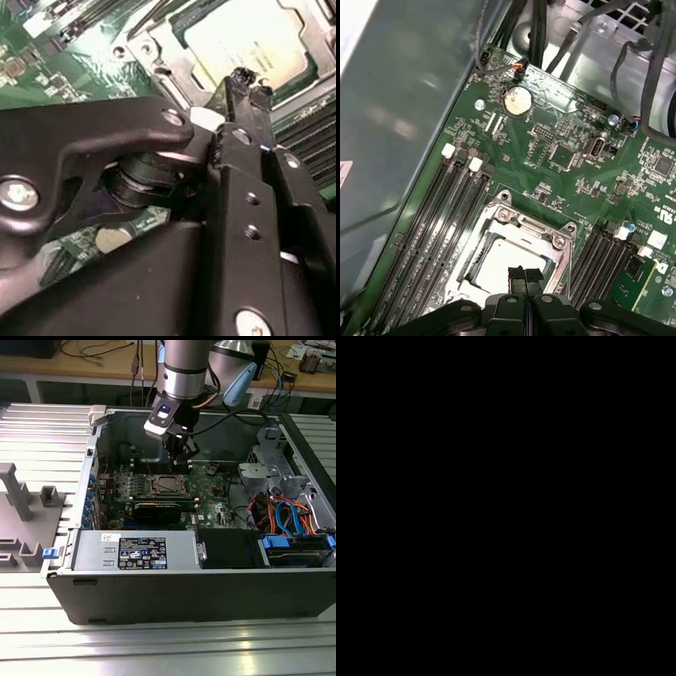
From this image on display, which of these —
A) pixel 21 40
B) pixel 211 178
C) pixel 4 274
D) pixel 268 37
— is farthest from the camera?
pixel 21 40

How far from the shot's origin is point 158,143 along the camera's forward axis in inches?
4.36

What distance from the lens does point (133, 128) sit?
0.339ft

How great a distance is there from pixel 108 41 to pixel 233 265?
14.6 cm

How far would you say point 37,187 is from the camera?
0.249 feet

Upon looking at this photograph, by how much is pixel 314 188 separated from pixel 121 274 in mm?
66

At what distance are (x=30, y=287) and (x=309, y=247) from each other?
0.055m

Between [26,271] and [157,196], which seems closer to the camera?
[26,271]

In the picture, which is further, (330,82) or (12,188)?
(330,82)

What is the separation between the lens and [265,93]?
0.156 m

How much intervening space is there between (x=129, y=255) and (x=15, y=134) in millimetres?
30

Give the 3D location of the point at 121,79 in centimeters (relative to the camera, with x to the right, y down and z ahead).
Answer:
(-2.1, -4.0, 20.7)

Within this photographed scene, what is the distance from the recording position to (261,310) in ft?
0.225

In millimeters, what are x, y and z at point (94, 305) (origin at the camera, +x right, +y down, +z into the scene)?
(-10, 19, 66)

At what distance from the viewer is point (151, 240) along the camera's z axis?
83mm

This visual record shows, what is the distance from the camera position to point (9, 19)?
0.649 ft

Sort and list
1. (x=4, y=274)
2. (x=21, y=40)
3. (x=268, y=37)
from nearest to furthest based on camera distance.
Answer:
(x=4, y=274) < (x=268, y=37) < (x=21, y=40)

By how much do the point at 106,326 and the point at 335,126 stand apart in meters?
0.170

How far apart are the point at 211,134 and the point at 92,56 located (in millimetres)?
93

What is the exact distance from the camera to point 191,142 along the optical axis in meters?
0.122

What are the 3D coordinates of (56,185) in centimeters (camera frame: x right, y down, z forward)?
(-1.8, 0.3, 7.8)

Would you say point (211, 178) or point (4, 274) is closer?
point (4, 274)

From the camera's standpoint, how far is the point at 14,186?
0.074 m
